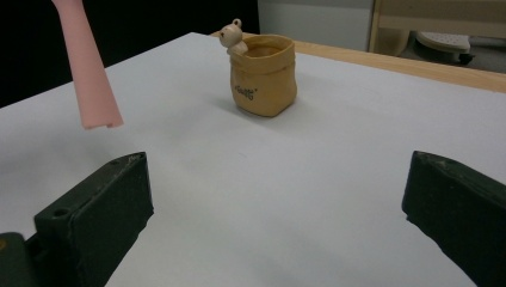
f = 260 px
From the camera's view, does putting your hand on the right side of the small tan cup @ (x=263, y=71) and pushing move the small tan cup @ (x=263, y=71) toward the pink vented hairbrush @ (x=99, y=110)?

yes

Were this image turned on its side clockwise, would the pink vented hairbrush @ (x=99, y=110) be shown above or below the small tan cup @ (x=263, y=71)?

above

